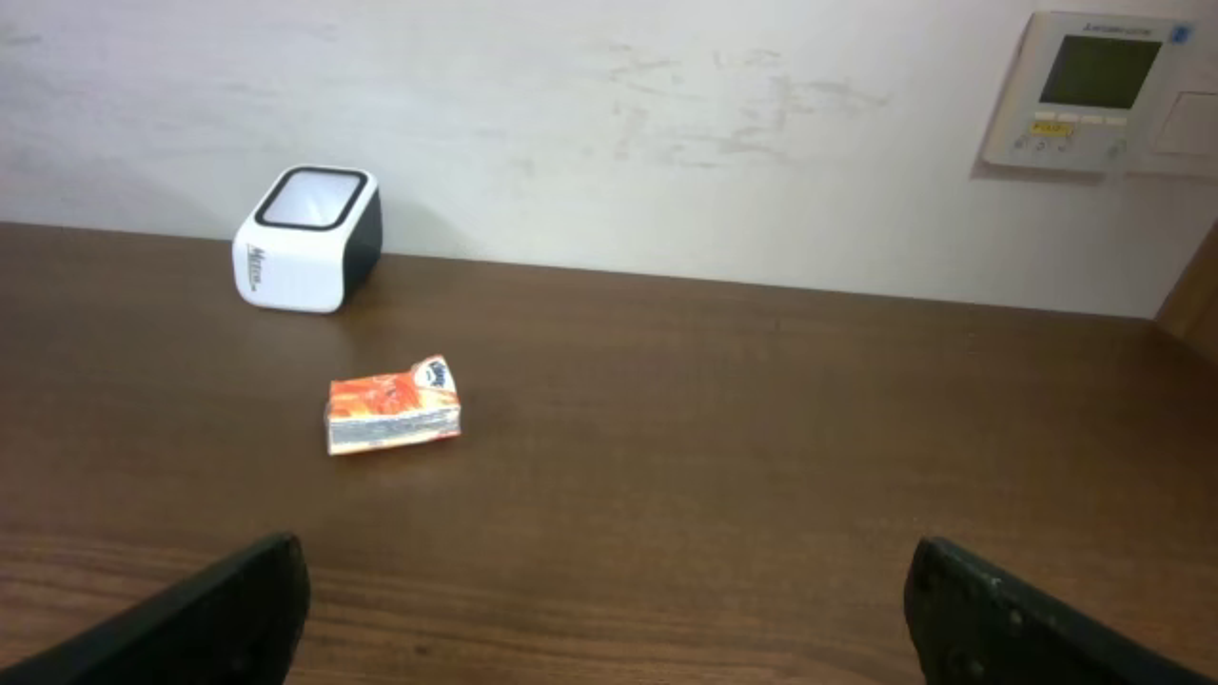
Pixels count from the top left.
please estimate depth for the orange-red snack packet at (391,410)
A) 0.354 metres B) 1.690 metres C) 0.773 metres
A) 0.354 metres
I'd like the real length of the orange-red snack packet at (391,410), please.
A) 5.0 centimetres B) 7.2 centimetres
B) 7.2 centimetres
